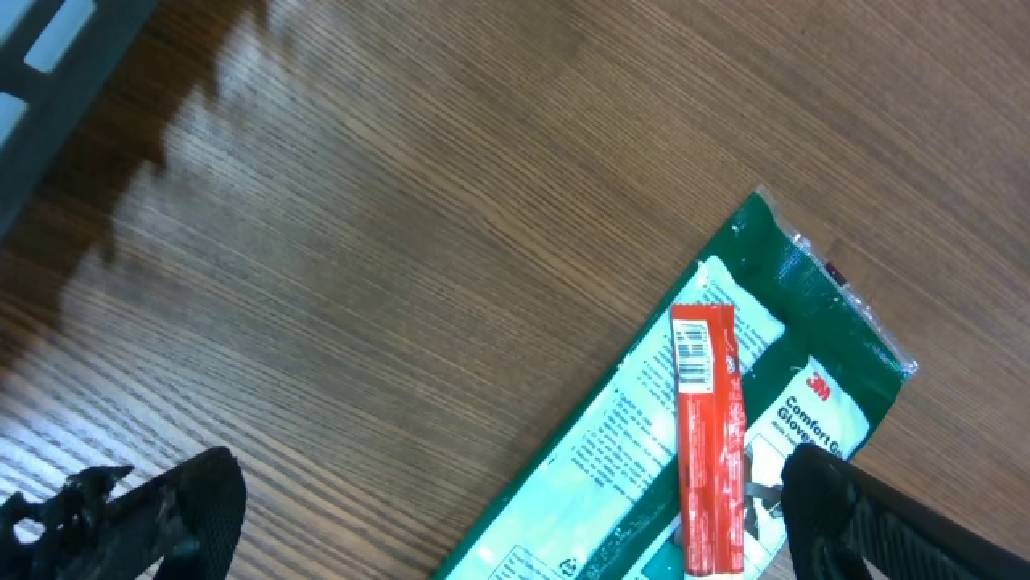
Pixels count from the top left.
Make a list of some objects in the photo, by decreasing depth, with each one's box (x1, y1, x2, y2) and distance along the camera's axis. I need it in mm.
- green glove package: [435, 193, 917, 580], 233 mm
- red snack bar: [671, 304, 747, 577], 228 mm

